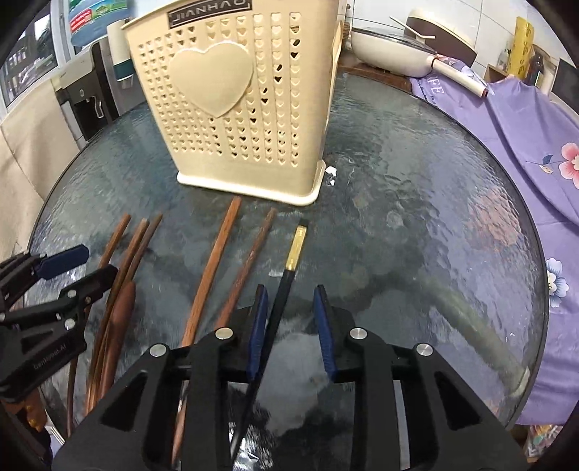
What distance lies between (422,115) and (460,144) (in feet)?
0.312

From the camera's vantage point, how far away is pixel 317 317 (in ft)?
0.351

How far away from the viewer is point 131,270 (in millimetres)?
136

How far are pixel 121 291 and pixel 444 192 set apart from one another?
0.302 meters

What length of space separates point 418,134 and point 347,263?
25.3cm

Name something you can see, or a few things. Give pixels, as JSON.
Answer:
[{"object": "purple flowered cloth", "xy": [507, 138]}]

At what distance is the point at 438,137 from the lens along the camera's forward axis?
267 millimetres

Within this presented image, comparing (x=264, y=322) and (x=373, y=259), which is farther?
(x=373, y=259)

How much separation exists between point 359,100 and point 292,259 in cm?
32.7

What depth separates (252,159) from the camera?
0.150m

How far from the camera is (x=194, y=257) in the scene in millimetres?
148

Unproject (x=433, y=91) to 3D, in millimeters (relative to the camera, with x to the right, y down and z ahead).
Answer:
(419, -415, 448)

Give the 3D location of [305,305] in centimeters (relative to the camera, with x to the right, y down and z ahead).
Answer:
(1.0, 4.4, 13.0)

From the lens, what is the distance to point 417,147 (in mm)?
240

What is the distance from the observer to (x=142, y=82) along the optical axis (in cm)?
10.6

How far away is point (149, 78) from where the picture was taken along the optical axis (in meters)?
0.101

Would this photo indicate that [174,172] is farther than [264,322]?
Yes

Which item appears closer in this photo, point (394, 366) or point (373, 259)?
point (394, 366)
